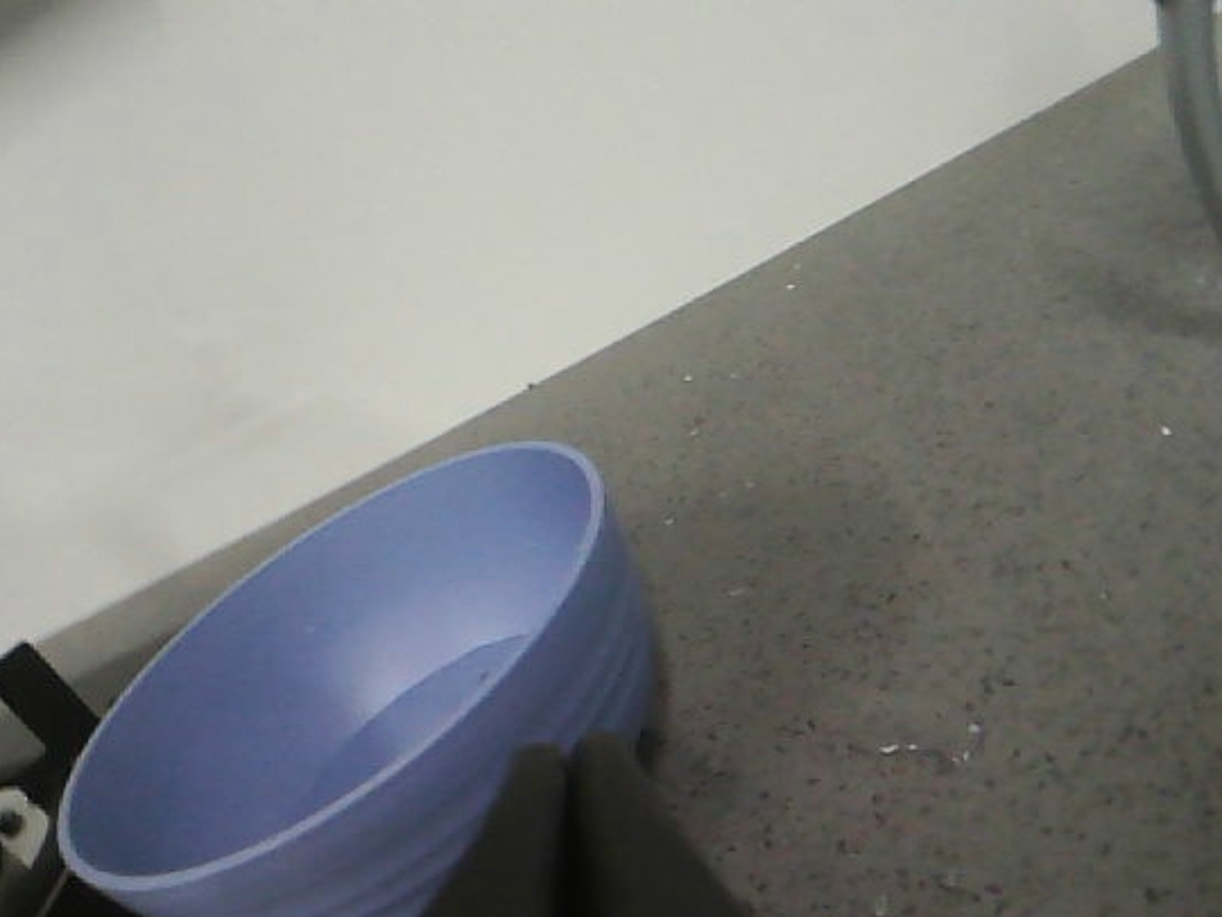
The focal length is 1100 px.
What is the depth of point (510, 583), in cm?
33.1
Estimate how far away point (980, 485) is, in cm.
31.2
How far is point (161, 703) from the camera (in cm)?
32.4
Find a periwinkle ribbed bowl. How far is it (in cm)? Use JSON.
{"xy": [279, 793], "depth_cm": 32.5}
